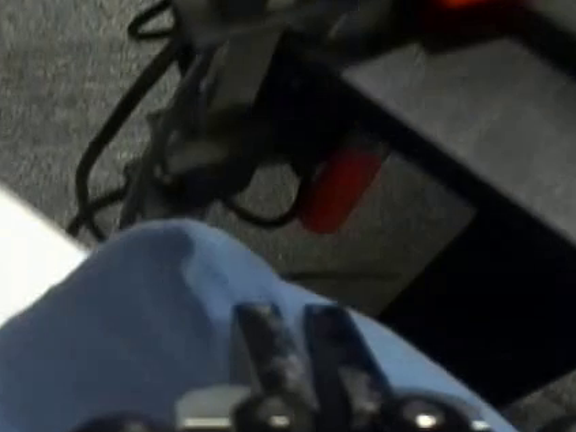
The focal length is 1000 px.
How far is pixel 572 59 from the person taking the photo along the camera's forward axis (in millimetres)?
290

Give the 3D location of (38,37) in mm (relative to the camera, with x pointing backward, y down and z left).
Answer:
(-1134, -208, 288)

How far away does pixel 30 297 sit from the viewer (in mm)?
297

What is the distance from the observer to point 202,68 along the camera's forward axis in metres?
0.28

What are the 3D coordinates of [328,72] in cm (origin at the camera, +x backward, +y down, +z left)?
(-27.9, -3.9, -1.0)

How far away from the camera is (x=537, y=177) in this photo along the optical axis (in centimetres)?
27.9

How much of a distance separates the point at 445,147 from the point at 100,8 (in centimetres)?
95.3

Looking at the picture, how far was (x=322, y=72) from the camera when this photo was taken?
28.0 centimetres

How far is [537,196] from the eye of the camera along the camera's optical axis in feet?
0.91

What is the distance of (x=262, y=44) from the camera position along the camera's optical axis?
0.897 ft

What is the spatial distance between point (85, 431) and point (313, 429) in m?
0.03

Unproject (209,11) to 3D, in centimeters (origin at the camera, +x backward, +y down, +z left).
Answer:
(-24.8, -5.0, 2.0)

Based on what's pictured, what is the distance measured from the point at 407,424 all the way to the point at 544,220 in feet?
0.51

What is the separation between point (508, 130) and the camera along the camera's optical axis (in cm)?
28.3

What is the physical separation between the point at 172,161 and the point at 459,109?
8.5 cm

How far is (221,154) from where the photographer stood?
0.31 metres
